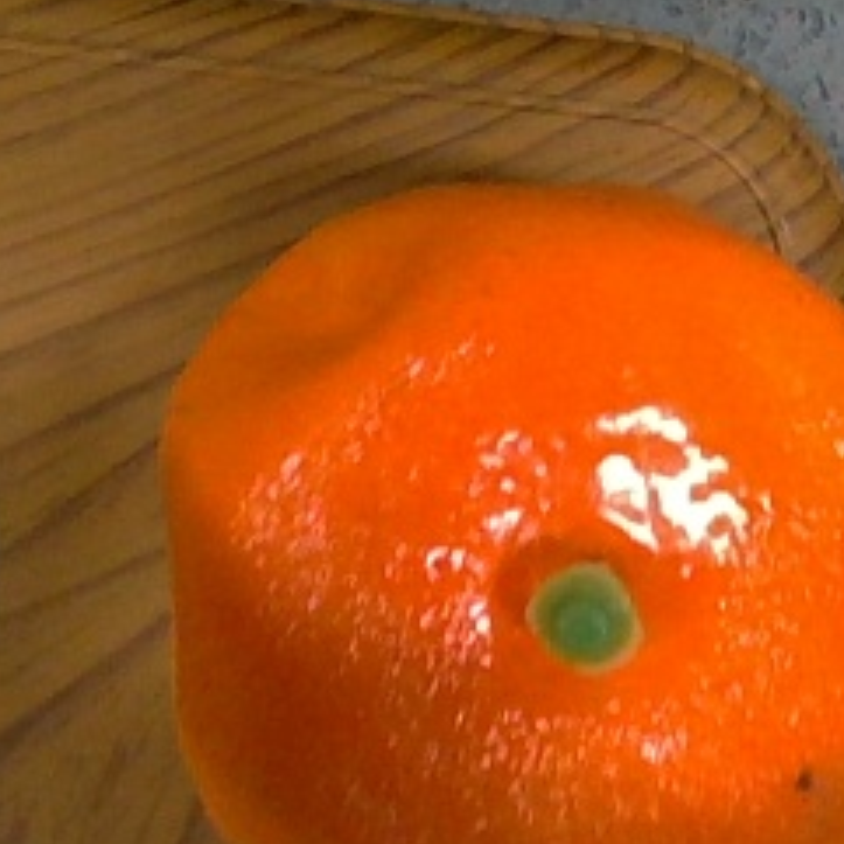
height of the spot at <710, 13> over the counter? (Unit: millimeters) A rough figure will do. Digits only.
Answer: 0
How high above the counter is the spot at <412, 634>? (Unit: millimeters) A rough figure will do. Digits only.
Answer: 66
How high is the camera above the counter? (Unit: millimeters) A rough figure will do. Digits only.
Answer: 170
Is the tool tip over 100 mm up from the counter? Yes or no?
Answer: no
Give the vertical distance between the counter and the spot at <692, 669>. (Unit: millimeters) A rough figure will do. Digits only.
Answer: 66
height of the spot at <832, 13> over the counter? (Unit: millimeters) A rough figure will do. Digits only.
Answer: 0
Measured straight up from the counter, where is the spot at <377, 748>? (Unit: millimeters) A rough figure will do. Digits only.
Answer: 64
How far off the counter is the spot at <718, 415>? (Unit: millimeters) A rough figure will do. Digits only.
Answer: 66
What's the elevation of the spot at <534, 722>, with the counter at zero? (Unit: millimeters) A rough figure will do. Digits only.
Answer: 67
